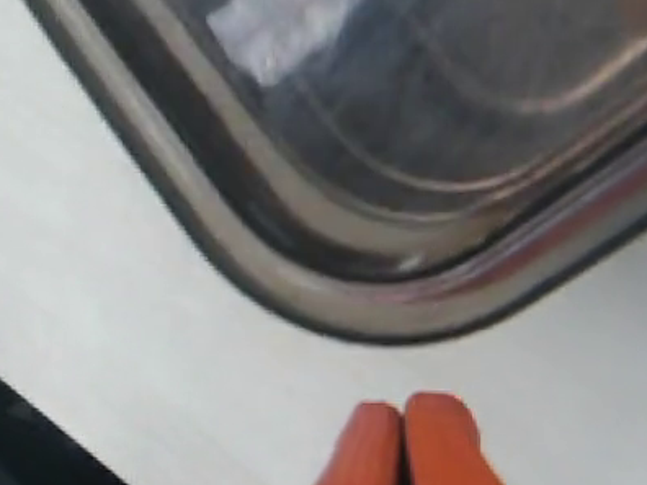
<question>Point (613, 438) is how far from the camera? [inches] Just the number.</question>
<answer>7.8</answer>
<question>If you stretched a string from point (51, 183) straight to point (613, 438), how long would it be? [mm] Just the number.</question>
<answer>203</answer>
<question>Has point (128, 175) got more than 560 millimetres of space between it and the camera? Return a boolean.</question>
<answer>false</answer>
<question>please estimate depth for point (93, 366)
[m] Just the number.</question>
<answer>0.300</answer>
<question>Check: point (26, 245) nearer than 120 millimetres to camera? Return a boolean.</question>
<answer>false</answer>
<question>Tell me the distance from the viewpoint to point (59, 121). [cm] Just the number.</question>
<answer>28.1</answer>
